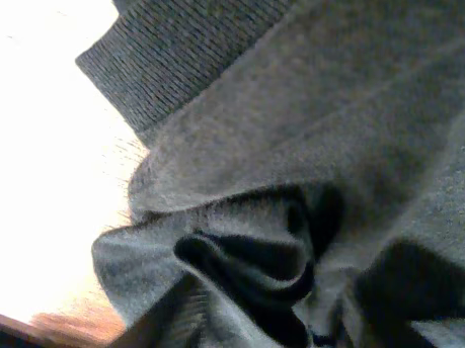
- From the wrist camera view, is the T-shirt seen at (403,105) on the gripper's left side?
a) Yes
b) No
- b) No
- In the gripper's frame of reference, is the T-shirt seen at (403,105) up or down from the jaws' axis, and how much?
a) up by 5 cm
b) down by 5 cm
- a) up by 5 cm
